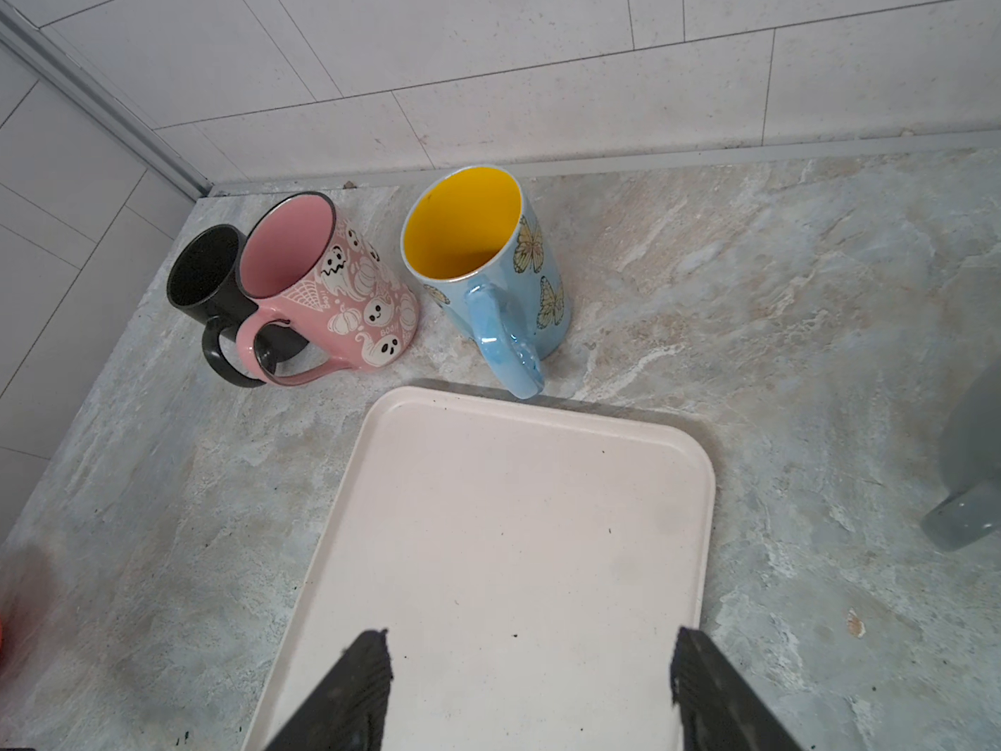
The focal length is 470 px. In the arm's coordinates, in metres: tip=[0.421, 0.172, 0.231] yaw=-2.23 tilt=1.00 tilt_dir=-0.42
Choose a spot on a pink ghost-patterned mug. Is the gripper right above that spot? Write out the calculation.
Pink ghost-patterned mug: pixel (315, 276)
Spot straight below the gripper: (648, 658)
Error right in the picture ~ -0.182 m
Error up in the picture ~ 0.214 m
Picture right, in the arm's axes = (cos(yaw), sin(yaw)) = (cos(-2.23), sin(-2.23)) = (-0.612, -0.790)
Picture up, in the arm's axes = (-sin(yaw), cos(yaw)) = (0.790, -0.612)
Move = error right * picture right + error up * picture up = -0.182 * (-0.612, -0.790) + 0.214 * (0.790, -0.612) = (0.280, 0.013) m
Goal = tip + move = (0.421, 0.172) + (0.280, 0.013) = (0.701, 0.185) m
Length of the move = sqrt(0.280**2 + 0.013**2) = 0.280 m
Lined up (within 0.02 m)? 0.280 >= 0.02, so no
